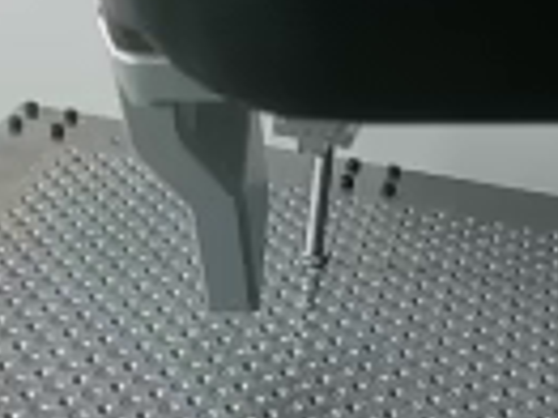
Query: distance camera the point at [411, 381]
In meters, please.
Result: 0.693m
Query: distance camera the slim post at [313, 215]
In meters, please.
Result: 0.785m
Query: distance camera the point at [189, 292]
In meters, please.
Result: 0.756m
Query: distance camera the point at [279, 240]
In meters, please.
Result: 0.821m
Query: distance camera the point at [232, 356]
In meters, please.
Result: 0.701m
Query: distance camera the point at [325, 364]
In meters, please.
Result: 0.700m
